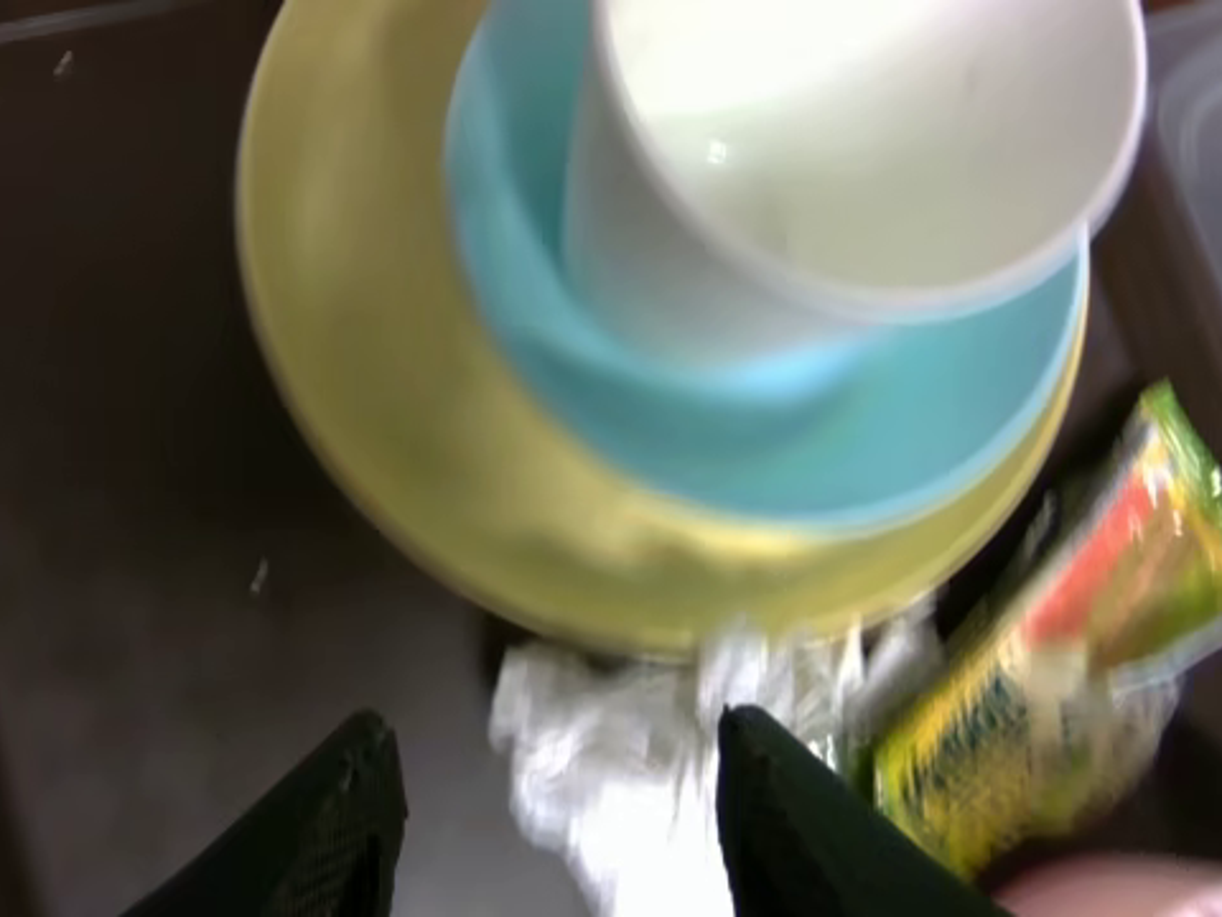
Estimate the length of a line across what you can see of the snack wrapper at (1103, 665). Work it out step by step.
Actual size ≈ 4.6 cm
Edges: (1006, 584), (1167, 718)
Size in the image = √((1167 − 1006)² + (718 − 584)²) = 209 px
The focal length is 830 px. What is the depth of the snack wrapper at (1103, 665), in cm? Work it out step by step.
Depth = focal length × actual size / size in the image = 830 × 4.6 / 209 = 18.3 cm
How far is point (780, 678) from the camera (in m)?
0.159
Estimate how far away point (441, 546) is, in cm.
15.9
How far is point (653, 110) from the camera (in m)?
0.105
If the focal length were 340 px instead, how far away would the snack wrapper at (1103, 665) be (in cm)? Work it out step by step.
Depth = focal length × actual size / size in the image = 340 × 4.6 / 209 = 7.5 cm
